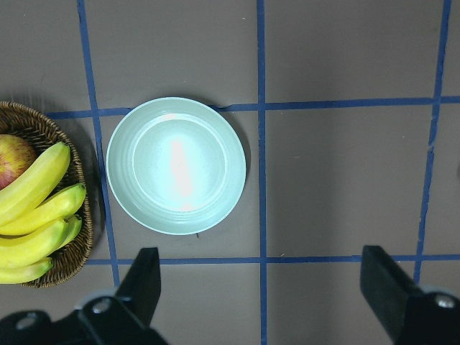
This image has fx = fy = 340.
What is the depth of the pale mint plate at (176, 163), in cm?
47.7
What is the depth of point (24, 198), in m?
0.43
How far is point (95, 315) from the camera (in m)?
0.09
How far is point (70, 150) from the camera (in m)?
0.45
